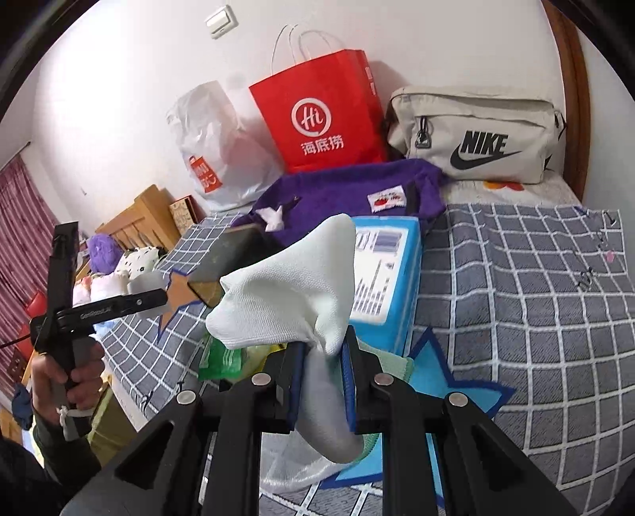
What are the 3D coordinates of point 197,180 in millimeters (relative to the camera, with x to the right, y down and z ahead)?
(-325, -233, 544)

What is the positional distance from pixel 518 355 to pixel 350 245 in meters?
0.188

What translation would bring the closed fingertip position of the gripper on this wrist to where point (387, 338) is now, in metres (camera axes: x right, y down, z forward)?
(0.047, 0.015, 0.044)

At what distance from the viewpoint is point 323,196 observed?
1.549 ft

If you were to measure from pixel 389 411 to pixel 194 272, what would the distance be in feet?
1.075

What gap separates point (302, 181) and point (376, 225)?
1.020 feet

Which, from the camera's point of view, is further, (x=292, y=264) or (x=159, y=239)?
(x=159, y=239)

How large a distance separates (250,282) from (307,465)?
0.171 meters

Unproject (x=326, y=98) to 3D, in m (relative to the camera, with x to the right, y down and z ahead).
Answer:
(0.008, -0.323, 0.378)

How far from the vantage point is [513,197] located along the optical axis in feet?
1.004

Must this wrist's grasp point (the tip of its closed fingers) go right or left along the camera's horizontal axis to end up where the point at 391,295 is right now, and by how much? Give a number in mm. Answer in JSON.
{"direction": "right", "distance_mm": 55}

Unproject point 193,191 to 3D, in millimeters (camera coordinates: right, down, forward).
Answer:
(-525, -318, 853)

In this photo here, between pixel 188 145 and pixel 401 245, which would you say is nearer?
pixel 401 245

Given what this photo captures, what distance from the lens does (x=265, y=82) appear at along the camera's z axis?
0.383 meters

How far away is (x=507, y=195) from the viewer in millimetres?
314

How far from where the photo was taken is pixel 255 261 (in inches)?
13.53

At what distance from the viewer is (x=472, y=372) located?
6.53 inches

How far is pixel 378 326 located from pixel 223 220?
0.510 meters

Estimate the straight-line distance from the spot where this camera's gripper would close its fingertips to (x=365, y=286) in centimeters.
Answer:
9.0

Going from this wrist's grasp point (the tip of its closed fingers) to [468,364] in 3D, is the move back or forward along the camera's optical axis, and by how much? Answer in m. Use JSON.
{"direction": "forward", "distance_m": 0.045}

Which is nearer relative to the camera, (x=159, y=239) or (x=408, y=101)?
(x=408, y=101)

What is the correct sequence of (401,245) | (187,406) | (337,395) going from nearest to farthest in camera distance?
(187,406) < (337,395) < (401,245)

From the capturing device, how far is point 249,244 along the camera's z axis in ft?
1.102

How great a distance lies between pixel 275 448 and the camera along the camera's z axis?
180mm

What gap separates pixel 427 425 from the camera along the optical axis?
60mm

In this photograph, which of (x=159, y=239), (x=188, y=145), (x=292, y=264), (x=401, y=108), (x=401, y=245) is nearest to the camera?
(x=292, y=264)

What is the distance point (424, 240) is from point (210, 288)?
0.290 metres
